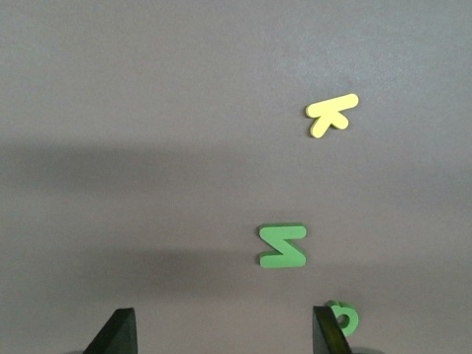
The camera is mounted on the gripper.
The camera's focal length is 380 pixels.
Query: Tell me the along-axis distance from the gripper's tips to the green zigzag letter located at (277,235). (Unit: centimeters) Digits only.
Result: 9.7
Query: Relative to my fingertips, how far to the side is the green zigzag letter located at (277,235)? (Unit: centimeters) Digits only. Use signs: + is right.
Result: 3.1
